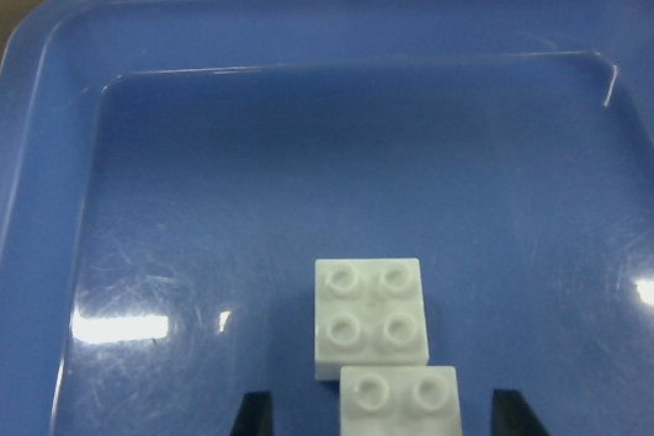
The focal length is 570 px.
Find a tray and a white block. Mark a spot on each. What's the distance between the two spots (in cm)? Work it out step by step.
Tray: pixel (512, 127), depth ≈ 22.8 cm
White block: pixel (370, 324), depth ≈ 16.3 cm
Difference across the image ≈ 8.9 cm
Depth difference = 22.8 − 16.3 = 6.5 cm
Distance = √(difference across the image² + depth difference²) = √(8.9² + 6.5²) = 11.0 cm
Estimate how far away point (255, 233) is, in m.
0.200
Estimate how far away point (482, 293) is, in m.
0.191
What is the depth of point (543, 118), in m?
0.231
